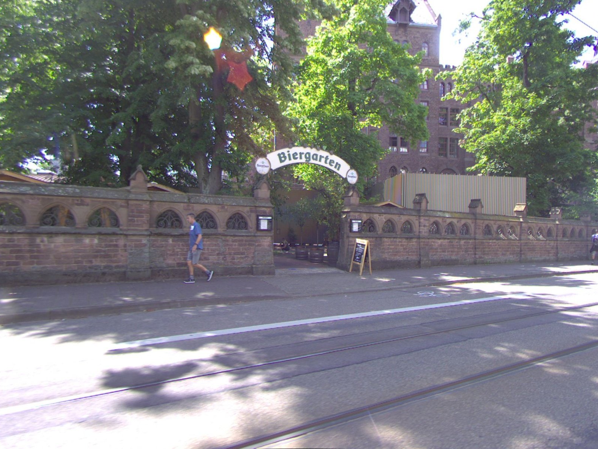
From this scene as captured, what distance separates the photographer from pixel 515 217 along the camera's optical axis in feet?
59.4

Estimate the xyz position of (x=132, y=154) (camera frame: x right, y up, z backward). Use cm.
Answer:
(-675, 272, -1500)

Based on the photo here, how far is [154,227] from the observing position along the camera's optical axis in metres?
9.89

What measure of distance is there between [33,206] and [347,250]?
9.04 meters

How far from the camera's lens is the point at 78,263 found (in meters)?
8.93

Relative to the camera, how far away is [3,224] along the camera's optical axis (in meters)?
8.27

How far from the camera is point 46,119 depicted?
12.3m

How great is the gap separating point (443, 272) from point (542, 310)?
18.6 feet

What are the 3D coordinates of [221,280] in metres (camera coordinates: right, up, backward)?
(-1.99, -1.40, -9.50)

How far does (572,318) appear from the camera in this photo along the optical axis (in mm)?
6433

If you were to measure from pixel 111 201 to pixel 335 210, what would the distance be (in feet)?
25.0

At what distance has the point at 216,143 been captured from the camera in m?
13.1

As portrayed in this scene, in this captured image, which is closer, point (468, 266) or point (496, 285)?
point (496, 285)

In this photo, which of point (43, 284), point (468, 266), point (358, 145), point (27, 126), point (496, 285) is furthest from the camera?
point (358, 145)

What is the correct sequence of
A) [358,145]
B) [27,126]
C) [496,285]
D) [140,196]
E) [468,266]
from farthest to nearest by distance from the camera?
[358,145] → [468,266] → [27,126] → [496,285] → [140,196]

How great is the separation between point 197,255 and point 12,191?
4.26 meters

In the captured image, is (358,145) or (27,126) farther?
(358,145)

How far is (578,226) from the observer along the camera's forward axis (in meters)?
21.7

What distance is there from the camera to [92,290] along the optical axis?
7.92 metres

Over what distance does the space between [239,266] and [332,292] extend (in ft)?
10.3

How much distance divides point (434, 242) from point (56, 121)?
14625mm

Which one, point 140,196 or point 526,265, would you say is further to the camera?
point 526,265

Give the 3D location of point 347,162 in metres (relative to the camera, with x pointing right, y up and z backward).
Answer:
(2.09, 2.61, -16.04)
